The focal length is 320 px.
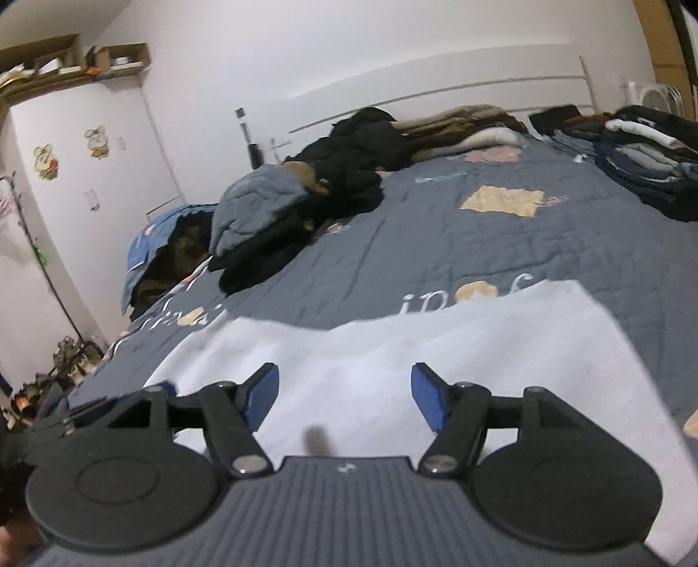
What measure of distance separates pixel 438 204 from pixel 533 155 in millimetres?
560

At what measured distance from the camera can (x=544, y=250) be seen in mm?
439

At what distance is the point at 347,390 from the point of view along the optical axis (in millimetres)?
224

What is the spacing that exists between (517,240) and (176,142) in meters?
2.511

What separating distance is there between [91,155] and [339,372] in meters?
2.306

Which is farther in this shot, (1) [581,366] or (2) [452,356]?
(2) [452,356]

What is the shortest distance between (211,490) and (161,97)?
9.111 ft

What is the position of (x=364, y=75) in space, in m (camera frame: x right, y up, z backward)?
(0.101, 1.158, -1.458)

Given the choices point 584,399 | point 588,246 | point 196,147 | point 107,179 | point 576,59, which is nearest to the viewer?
point 584,399

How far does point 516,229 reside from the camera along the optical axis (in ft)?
1.736

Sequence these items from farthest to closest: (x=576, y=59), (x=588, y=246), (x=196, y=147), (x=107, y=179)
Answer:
(x=196, y=147), (x=107, y=179), (x=576, y=59), (x=588, y=246)

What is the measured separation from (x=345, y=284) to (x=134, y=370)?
416 mm

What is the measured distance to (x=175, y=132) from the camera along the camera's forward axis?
2036 mm

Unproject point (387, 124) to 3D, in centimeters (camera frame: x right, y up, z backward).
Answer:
(17.9, 72.5, -126.1)

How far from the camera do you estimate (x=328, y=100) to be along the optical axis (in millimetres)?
1592

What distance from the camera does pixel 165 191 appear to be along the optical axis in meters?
2.132

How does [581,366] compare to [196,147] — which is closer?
[581,366]

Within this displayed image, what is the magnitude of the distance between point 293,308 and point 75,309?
2035 millimetres

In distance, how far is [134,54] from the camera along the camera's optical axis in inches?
60.75

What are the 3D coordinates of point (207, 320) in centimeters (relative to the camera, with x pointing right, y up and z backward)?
(-25.7, -5.4, -56.5)

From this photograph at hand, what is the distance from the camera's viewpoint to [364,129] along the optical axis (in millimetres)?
1330

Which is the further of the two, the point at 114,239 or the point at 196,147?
the point at 196,147

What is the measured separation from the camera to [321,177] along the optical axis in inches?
31.50
